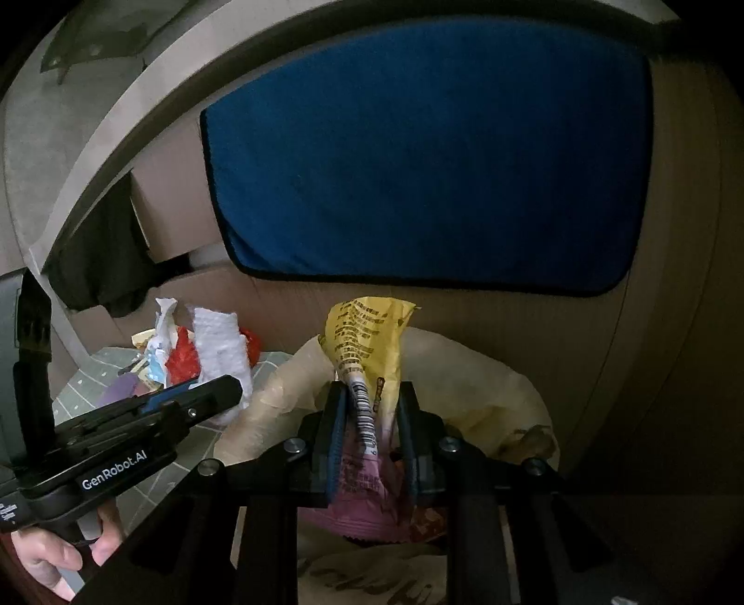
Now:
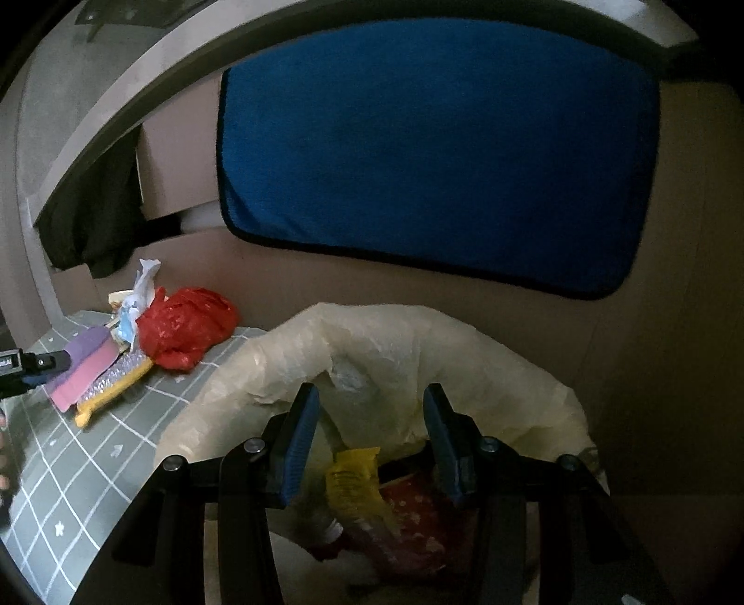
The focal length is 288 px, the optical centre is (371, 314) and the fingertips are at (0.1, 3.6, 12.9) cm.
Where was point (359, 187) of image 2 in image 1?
[359, 217]
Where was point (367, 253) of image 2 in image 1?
[375, 277]
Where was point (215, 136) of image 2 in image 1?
[206, 180]
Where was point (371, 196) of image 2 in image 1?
[372, 225]
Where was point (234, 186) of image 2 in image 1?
[234, 228]
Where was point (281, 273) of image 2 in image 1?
[296, 302]
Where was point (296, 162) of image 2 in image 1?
[294, 198]
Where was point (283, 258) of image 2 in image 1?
[295, 289]
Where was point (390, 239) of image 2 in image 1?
[396, 262]
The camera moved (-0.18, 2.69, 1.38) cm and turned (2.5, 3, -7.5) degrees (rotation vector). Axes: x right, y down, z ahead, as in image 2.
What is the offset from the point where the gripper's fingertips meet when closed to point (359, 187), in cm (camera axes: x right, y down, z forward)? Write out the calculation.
Match in image 1: (359, 217)
Lens distortion: too large to triangulate
Depth ~ 18.7 cm
Right of the camera ~ -0.8 cm
Down from the camera ~ -8.9 cm
From the fingertips = (right, down, depth) - fingertips = (-0.8, -8.9, 18.7) - (0.1, 3.6, 12.9) = (-0.9, -12.5, 5.8) cm
Between the fingers? no
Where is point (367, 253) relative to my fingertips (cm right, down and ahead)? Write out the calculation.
Match in image 1: (375, 277)
Lens distortion: small
With the camera's turn undone = (375, 277) rotated by (-2.5, -3, 7.5) degrees = (364, 290)
Shift in y = 290 - 253 = 37 px
Pixels from centre = 290 - 314 = -24 px
Depth = (focal length * move down - pixels from centre * move ahead) / shift = (288 * 2.69 - (-24) * 1.38) / 37 = (774.72 - (-33.12)) / 37 = 807.84 / 37 = 21.8 cm
Right of the camera = (x - centre x) * depth / focal length = (367 - 371) * 21.8 / 288 = -0.3 cm
Down from the camera = (y - centre y) * depth / focal length = (253 - 314) * 21.8 / 288 = -4.6 cm
From the fingertips = (right, down, depth) - fingertips = (-0.3, -4.6, 21.8) - (0.1, 3.6, 12.9) = (-0.4, -8.2, 8.9) cm
Between the fingers? no
